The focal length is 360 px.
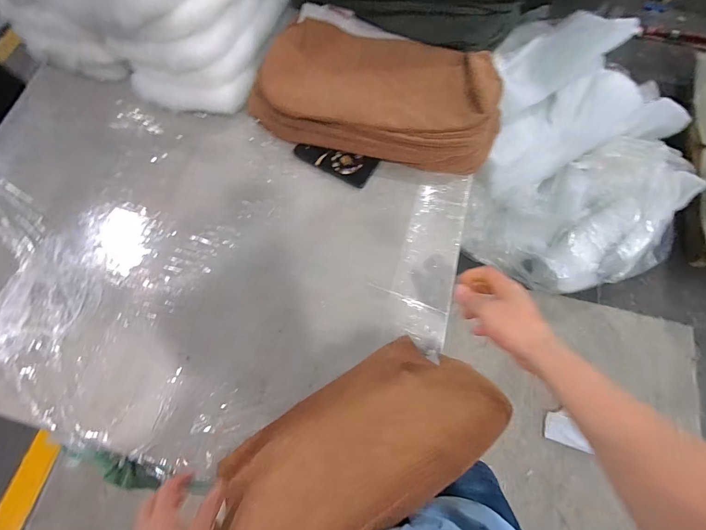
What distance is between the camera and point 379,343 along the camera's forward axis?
0.602 metres

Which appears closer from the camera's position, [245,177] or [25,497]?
[245,177]

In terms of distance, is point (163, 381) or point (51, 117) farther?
point (51, 117)

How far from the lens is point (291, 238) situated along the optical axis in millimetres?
678

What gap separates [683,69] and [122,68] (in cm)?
215.8

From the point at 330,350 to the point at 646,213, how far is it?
1162 millimetres

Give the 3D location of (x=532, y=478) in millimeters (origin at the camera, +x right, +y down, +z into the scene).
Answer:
(593, 701, 1162)

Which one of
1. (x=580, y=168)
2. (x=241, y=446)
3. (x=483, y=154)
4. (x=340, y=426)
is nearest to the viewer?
(x=340, y=426)

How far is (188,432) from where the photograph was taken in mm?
563

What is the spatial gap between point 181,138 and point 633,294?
157.8 cm

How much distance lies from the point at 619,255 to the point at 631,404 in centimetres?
104.9

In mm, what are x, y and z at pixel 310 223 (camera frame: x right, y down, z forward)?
(-80, -79, 685)

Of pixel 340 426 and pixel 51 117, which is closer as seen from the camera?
pixel 340 426

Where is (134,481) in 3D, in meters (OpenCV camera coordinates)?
(-0.399, 0.396, 0.660)

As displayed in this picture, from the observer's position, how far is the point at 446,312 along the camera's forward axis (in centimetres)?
62.3

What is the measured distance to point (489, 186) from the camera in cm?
120.9

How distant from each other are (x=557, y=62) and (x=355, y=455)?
126.5 cm

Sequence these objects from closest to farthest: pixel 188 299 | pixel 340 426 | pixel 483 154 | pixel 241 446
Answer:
pixel 340 426, pixel 241 446, pixel 188 299, pixel 483 154

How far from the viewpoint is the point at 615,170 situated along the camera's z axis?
1.088m

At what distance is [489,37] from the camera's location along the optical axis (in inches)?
29.70

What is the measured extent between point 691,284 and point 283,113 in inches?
60.73

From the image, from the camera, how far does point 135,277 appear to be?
64.7 cm

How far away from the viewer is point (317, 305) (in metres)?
0.628
